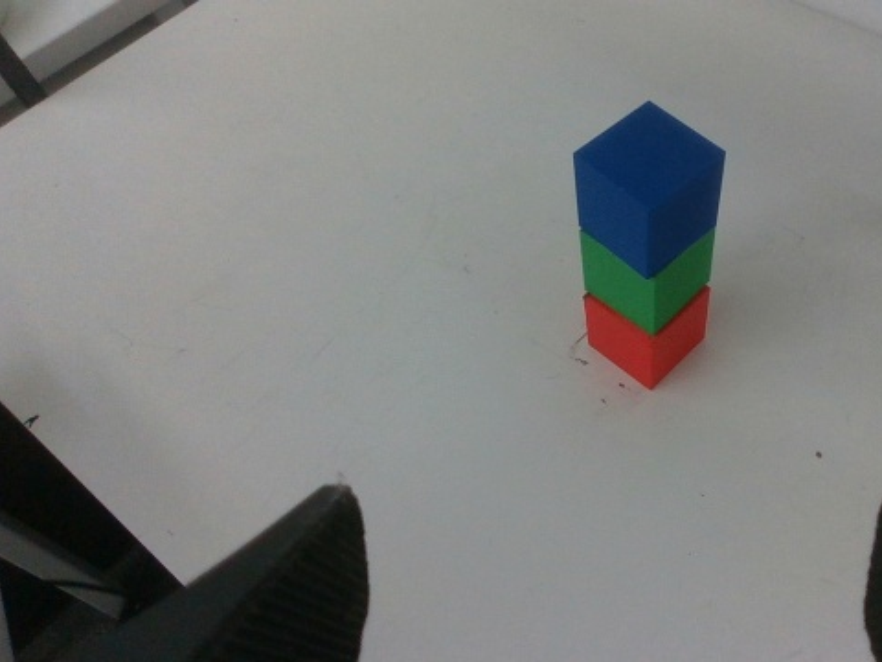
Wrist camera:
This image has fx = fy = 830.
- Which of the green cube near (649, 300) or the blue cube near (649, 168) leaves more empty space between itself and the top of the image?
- The green cube
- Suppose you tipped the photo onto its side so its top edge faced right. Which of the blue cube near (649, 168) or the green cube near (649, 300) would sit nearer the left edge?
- The green cube
